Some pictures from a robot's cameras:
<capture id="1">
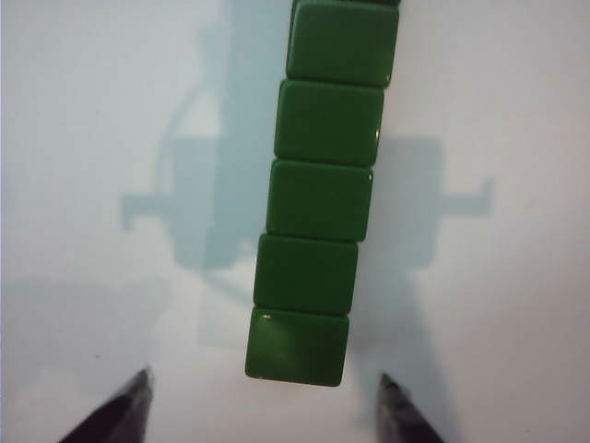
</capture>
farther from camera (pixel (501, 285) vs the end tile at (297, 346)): pixel (501, 285)
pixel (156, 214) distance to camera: 22.3 centimeters
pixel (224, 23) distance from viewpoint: 21.1 centimeters
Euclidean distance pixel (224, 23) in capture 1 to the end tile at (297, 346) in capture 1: 16.1 centimeters
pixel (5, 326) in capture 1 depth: 22.9 centimeters
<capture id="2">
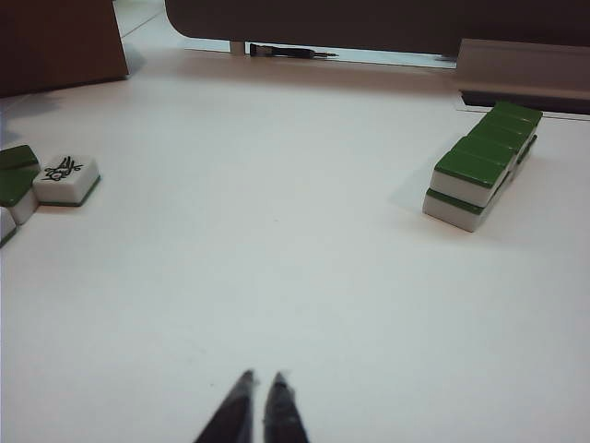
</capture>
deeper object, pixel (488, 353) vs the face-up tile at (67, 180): the face-up tile at (67, 180)
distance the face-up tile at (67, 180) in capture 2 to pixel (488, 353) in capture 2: 31.6 centimeters
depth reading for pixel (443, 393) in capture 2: 22.0 centimeters
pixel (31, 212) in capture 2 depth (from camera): 32.3 centimeters
